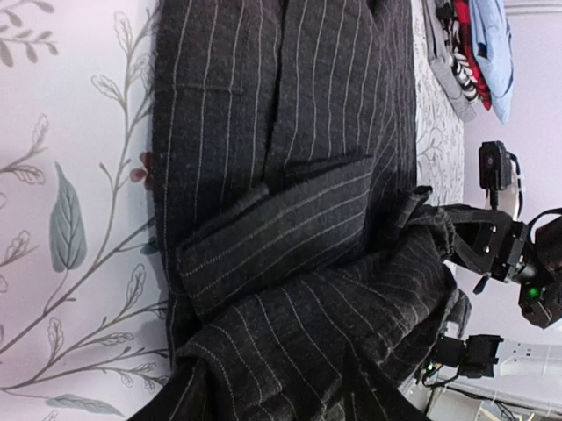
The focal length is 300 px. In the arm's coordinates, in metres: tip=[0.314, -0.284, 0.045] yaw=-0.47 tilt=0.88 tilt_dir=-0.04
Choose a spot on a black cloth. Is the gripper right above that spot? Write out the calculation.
Black cloth: at (313, 289)
Spot straight below the gripper: (279, 357)
Offset right in the image ≈ 0.030 m
Offset up in the image ≈ 0.014 m
Image right, in the arm's axes = (cos(yaw), sin(yaw)) = (cos(-0.47), sin(-0.47)) = (0.892, -0.453)
Image up, in the arm's axes = (-sin(yaw), cos(yaw)) = (0.453, 0.892)
Move = offset right × image right + offset up × image up = 0.030 × (0.892, -0.453) + 0.014 × (0.453, 0.892) = (0.033, -0.001) m
New position = tip + move = (0.314, -0.284) + (0.033, -0.001) = (0.347, -0.285) m
Distance to move = √(0.033² + (-0.001)²) = 0.033 m
Lined up (within 0.02 m)? 0.033 ≥ 0.02, so no
